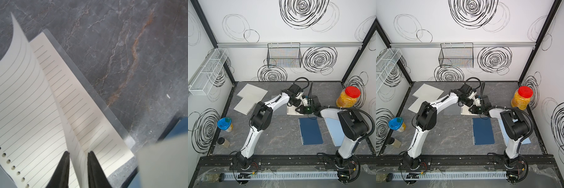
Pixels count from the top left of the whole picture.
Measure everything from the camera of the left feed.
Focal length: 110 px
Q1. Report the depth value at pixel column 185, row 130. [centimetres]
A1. It's 19.0 cm away.

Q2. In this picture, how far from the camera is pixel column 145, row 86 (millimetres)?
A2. Looks like 184 mm.

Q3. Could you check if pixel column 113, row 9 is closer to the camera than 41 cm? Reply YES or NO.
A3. YES

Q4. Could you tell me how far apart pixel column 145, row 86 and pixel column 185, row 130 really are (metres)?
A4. 0.091 m

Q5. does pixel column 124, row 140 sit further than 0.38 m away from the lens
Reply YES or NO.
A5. NO

